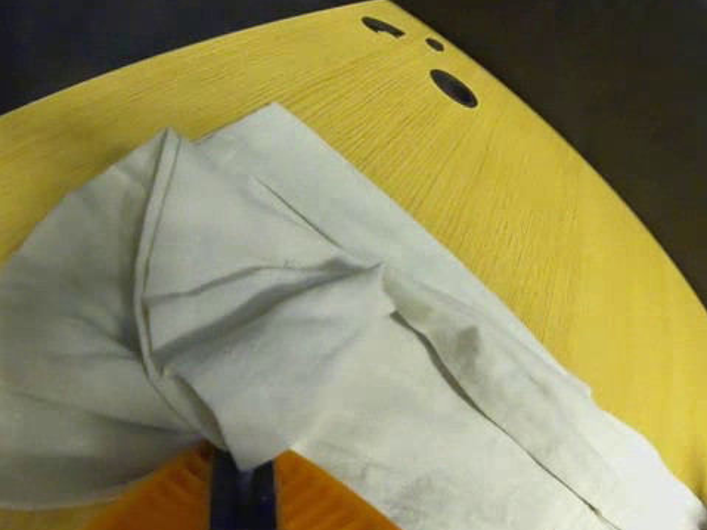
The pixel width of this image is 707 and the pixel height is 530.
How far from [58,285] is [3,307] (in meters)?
0.020

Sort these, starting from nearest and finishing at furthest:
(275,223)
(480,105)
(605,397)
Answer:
(275,223) < (605,397) < (480,105)

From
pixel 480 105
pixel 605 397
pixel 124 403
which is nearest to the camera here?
pixel 124 403

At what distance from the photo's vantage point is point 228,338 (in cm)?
14.3

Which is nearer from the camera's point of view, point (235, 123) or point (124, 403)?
point (124, 403)

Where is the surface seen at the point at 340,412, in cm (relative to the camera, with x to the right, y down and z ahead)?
(-0.3, 5.7, 15.5)

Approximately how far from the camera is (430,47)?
17.54 inches

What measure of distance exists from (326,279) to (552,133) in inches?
16.56

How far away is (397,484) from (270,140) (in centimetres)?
18.6

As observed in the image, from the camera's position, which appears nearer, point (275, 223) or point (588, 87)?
point (275, 223)

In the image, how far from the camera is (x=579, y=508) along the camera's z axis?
18.6 cm

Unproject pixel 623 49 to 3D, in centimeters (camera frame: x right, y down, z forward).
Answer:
(28.3, -22.7, 36.7)

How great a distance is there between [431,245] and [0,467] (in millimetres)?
216

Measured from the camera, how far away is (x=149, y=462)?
11.5 centimetres

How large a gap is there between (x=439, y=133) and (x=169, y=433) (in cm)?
29.1

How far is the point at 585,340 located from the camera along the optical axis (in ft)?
0.921

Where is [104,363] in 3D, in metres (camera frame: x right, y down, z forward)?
(-0.072, 0.034, 0.122)

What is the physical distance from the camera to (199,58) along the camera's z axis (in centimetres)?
24.6

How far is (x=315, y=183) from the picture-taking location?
0.225 m

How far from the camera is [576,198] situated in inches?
15.97

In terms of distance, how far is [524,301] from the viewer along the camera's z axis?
265 mm

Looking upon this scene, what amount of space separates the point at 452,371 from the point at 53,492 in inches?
6.07

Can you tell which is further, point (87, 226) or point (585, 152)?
point (585, 152)
